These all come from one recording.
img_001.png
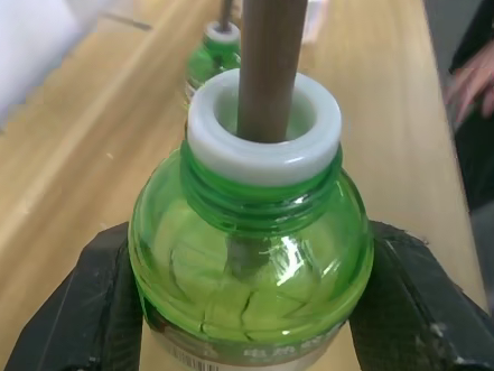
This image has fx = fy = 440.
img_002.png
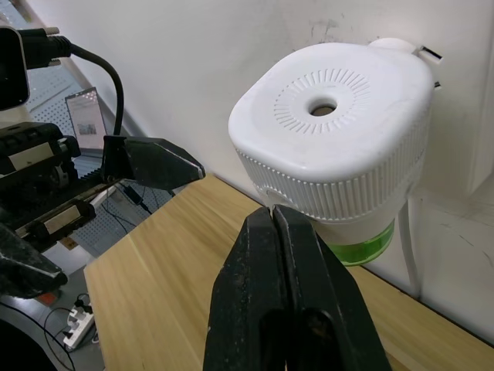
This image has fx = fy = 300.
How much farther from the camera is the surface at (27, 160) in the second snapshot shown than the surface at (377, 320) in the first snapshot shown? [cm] 7.3cm.
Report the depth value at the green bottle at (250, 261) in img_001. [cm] 6.7cm.
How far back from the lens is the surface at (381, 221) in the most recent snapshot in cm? 9.5cm.
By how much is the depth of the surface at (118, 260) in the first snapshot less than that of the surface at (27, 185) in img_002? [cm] 7.9cm.
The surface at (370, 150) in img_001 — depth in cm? 29.8cm.
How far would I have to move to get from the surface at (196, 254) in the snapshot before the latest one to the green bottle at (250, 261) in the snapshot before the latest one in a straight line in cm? 0.8cm.
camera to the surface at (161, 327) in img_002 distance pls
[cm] 35.9cm.
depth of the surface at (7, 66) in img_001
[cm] 28.1cm.
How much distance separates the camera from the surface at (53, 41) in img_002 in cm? 15.8cm.
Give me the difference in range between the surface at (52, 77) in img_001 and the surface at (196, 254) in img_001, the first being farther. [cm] 23.6cm.
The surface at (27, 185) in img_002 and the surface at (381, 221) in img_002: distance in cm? 16.6cm.
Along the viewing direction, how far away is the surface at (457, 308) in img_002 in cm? 25.0cm.
